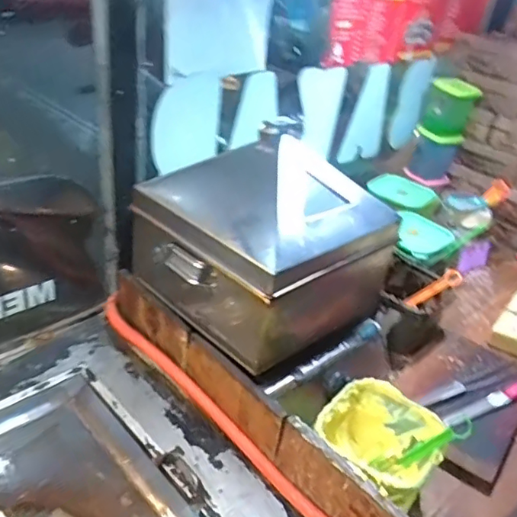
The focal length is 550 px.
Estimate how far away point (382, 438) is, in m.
0.664
